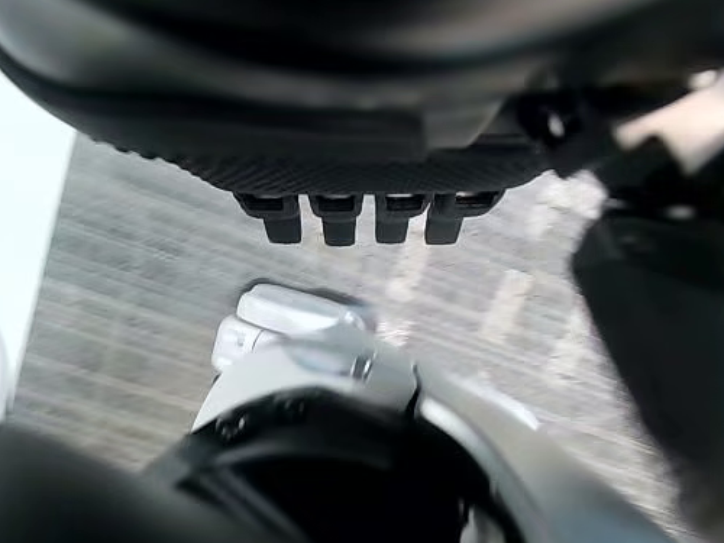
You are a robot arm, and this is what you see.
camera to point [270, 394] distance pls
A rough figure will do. approximately 131 mm
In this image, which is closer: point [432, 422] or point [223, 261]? point [432, 422]
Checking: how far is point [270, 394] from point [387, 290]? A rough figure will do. approximately 508 mm
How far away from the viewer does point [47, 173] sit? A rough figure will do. approximately 603 mm
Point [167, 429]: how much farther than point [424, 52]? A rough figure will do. approximately 612 mm
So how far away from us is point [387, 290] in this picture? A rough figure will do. approximately 635 mm
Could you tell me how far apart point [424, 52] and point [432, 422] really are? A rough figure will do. approximately 59 mm
